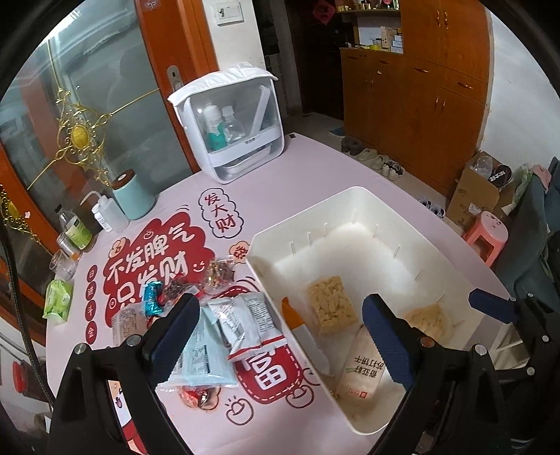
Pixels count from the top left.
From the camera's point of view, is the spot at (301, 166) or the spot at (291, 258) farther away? The spot at (301, 166)
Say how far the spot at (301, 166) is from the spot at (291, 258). 315 mm
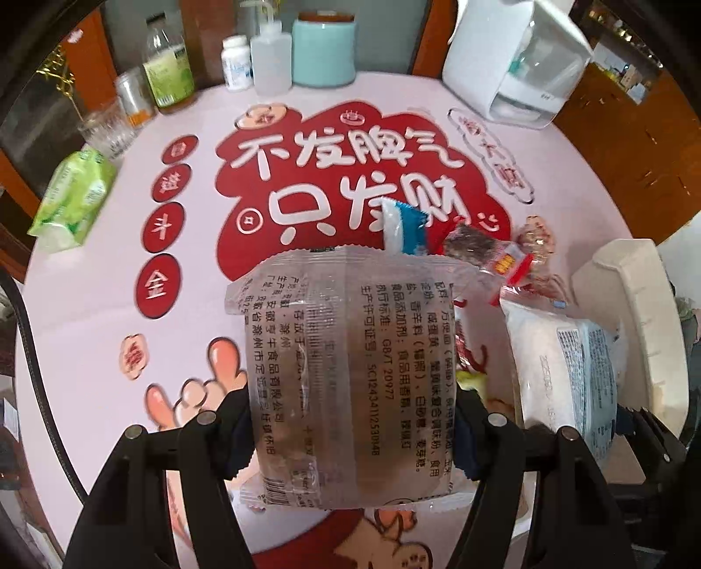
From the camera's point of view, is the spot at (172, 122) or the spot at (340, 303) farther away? The spot at (172, 122)
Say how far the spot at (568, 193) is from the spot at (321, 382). 509 mm
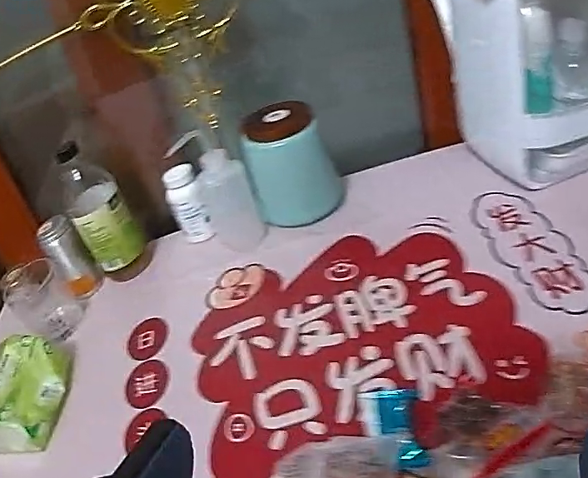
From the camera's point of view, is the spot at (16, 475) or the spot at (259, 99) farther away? The spot at (259, 99)
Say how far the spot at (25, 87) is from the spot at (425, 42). 544 mm
